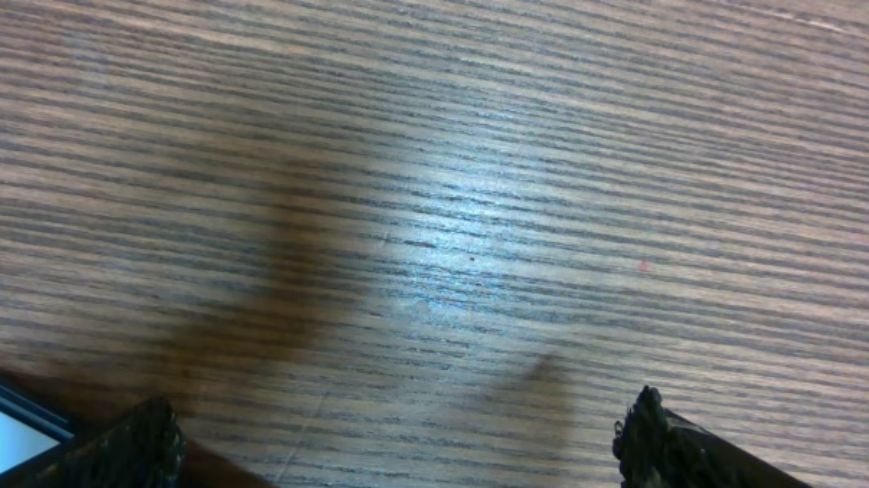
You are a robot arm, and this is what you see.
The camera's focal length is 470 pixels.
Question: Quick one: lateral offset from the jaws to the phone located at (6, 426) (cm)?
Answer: Approximately 8.6 cm to the left.

